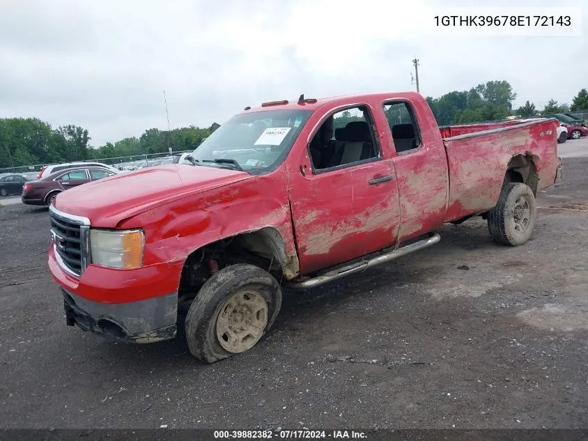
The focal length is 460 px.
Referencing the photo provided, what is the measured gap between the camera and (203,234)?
11.1ft

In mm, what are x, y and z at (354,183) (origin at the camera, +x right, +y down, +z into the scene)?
(558, -338, 4207)

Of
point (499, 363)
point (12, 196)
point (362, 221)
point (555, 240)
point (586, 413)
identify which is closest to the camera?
point (586, 413)

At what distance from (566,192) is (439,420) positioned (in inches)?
342

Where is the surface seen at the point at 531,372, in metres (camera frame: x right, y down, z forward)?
(1.66, 1.06, 3.21)

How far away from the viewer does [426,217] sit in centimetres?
490

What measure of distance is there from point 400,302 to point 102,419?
9.44 ft

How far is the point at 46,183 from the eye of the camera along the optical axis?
1533 centimetres

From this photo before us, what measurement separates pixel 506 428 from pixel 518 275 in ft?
9.17

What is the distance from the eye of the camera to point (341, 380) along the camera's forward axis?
10.9ft

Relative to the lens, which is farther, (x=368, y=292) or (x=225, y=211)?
(x=368, y=292)

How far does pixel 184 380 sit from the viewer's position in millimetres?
3500

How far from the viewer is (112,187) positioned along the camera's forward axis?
3.75 m

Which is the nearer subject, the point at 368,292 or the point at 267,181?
the point at 267,181

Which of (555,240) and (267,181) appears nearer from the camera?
(267,181)

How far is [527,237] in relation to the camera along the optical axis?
20.6 feet

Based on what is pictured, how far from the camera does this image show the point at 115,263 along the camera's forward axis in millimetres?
3161

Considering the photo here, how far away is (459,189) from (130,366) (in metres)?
3.83

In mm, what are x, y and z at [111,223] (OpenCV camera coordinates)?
(-1226, 23, 3095)

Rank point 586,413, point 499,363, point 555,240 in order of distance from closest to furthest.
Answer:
point 586,413
point 499,363
point 555,240

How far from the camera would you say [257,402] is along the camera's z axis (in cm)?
314

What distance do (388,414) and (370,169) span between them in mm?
2238

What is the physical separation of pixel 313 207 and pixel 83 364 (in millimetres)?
2350
